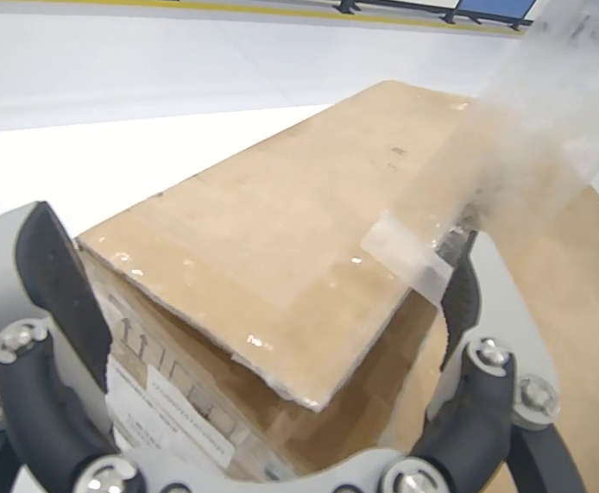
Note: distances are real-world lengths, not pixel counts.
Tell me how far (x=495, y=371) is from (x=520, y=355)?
1.2 centimetres

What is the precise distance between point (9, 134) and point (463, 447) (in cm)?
47.1

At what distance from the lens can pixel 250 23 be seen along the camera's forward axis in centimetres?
239.1

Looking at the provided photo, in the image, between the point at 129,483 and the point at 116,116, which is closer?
the point at 129,483

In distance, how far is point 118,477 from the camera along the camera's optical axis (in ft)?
0.193

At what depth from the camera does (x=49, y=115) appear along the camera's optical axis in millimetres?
1308

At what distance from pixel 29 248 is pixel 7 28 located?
6.848 feet

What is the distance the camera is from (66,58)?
155.2cm

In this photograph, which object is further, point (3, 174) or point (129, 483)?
point (3, 174)

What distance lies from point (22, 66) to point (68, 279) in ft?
5.909

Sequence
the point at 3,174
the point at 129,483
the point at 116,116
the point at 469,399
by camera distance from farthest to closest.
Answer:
the point at 116,116 > the point at 3,174 > the point at 469,399 > the point at 129,483

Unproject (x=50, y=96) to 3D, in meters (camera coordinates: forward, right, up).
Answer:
(1.371, -0.904, 0.542)

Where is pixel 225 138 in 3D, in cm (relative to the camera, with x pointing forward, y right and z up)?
(49.6, -9.0, 13.4)

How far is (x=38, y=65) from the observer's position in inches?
57.47

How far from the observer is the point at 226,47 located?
2.064 m

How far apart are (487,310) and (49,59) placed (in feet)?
6.288

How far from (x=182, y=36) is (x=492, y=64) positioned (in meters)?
2.716

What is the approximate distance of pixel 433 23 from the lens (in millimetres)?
3753

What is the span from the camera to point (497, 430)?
2.94 inches

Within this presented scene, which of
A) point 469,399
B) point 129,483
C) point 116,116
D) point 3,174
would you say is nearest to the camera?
point 129,483

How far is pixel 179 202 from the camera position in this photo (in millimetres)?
172

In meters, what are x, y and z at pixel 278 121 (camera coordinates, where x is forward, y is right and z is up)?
(0.558, -0.028, 0.172)

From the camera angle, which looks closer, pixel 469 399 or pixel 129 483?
pixel 129 483
